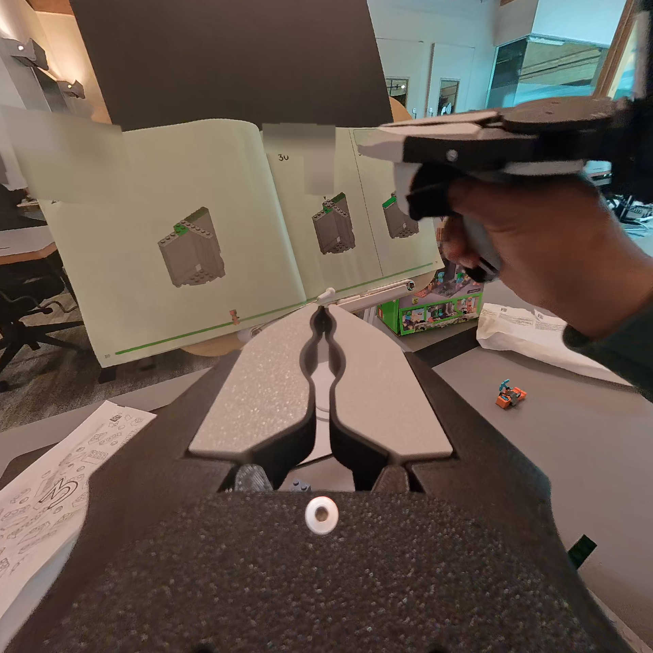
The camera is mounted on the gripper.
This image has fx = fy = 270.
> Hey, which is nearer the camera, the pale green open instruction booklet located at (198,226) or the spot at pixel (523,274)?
The spot at pixel (523,274).
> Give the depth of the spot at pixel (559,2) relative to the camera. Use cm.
390.6cm.
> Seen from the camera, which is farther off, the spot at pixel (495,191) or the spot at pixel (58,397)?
The spot at pixel (58,397).
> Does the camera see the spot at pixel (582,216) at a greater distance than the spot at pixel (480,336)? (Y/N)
N.
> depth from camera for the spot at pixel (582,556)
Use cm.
19.1cm.
